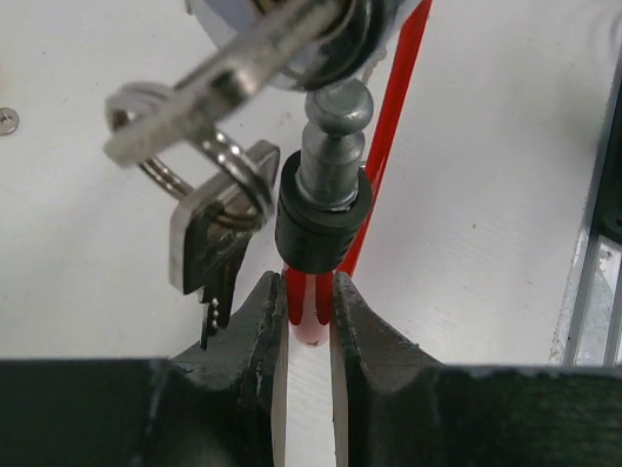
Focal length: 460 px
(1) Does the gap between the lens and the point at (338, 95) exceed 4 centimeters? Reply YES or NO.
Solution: YES.
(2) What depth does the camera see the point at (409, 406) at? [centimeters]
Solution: Roughly 4.0 centimeters from the viewpoint.
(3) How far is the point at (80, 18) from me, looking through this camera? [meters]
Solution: That's 0.324 meters.
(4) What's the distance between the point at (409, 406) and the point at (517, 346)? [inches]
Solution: It's about 12.0 inches.
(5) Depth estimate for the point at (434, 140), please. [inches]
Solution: Around 13.8 inches.
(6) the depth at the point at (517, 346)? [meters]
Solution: Somewhere near 0.308 meters.
